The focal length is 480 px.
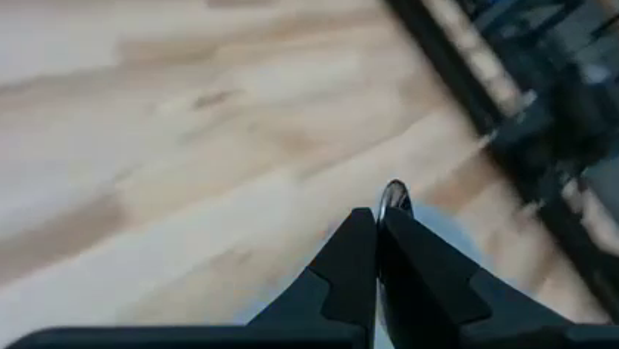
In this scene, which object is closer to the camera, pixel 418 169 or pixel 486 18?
pixel 418 169

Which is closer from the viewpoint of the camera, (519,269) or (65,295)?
(65,295)

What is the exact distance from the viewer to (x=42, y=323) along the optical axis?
0.951 ft

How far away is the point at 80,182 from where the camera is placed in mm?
337

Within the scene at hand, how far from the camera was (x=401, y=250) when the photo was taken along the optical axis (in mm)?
85

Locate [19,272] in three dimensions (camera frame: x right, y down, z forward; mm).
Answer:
(-172, 58, 295)

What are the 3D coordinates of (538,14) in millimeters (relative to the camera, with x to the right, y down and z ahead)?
(1338, -936, 2672)

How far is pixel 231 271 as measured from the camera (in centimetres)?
36.9

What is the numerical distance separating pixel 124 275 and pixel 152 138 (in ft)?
0.36

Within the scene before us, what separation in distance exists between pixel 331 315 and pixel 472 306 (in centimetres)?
1.8

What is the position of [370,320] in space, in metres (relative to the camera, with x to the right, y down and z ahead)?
(0.008, 0.019, 0.063)

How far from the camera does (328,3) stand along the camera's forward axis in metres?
0.60

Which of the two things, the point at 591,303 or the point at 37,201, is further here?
the point at 591,303

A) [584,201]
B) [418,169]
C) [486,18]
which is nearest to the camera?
[418,169]

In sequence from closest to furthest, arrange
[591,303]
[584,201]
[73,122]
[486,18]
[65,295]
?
[65,295], [73,122], [591,303], [584,201], [486,18]

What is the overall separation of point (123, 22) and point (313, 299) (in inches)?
16.28

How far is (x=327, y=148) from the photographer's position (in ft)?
1.59

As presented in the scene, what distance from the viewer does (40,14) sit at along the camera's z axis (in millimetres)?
377

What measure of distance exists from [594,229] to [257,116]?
550 millimetres

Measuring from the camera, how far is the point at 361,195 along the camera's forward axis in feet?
1.57

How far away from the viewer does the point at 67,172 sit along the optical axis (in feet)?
1.10

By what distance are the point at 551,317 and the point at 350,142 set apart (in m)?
0.45

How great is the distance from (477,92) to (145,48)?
1.553 feet
